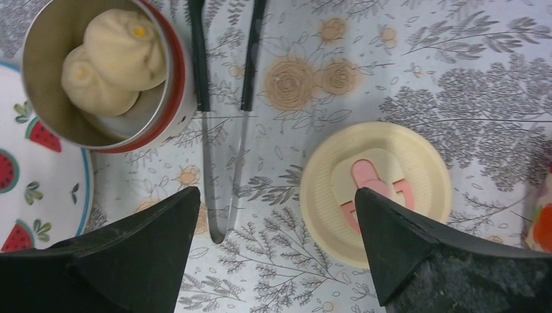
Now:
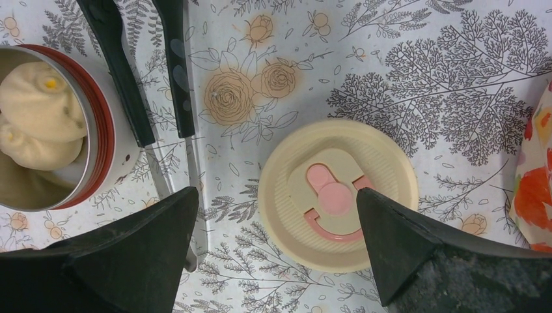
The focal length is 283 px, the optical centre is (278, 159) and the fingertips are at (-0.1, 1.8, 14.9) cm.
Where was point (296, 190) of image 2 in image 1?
[338, 181]
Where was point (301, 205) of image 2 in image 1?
[340, 196]
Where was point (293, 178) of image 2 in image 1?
[338, 169]
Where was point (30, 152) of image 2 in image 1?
[93, 92]
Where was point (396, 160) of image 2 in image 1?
[437, 171]
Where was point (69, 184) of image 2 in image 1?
[113, 134]
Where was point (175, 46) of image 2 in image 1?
[258, 25]
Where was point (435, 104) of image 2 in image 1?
[475, 128]
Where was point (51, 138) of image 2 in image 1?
[123, 82]
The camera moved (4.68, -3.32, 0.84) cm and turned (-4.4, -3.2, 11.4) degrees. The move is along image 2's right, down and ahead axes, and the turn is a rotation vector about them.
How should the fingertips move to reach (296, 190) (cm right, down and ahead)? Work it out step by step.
Same point in image 1: (338, 181)
Lens distortion: small
Without the rotation = (338, 181) rotated by (4.4, 3.2, -11.4) degrees = (356, 145)
Parallax in x = 356 - 296 = 60 px
Pixels from centre = 356 - 278 = 78 px
Depth = (focal length * move right - pixels from centre * move ahead) / parallax = (283 * 4.68 - 78 * 0.84) / 60 = (1324.44 - 65.52) / 60 = 1258.92 / 60 = 21.0 cm
Right of the camera = (x - centre x) * depth / focal length = (296 - 278) * 21.0 / 283 = 1.3 cm
Down from the camera = (y - centre y) * depth / focal length = (190 - 159) * 21.0 / 283 = 2.3 cm
From the fingertips = (right, down, depth) - fingertips = (1.3, 2.3, 21.0) - (-0.1, 1.8, 14.9) = (1.4, 0.5, 6.1) cm
Would closing now pinch that exact spot? no
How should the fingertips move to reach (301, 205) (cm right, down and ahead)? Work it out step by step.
Same point in image 1: (340, 196)
Lens distortion: small
Without the rotation = (340, 196) rotated by (4.4, 3.2, -11.4) degrees = (360, 160)
Parallax in x = 360 - 301 = 59 px
Pixels from centre = 360 - 278 = 82 px
Depth = (focal length * move right - pixels from centre * move ahead) / parallax = (283 * 4.68 - 82 * 0.84) / 59 = (1324.44 - 68.88) / 59 = 1255.56 / 59 = 21.3 cm
Right of the camera = (x - centre x) * depth / focal length = (301 - 278) * 21.3 / 283 = 1.7 cm
Down from the camera = (y - centre y) * depth / focal length = (205 - 159) * 21.3 / 283 = 3.5 cm
From the fingertips = (right, down, depth) - fingertips = (1.7, 3.5, 21.3) - (-0.1, 1.8, 14.9) = (1.8, 1.7, 6.4) cm
Would closing now pinch that exact spot? no
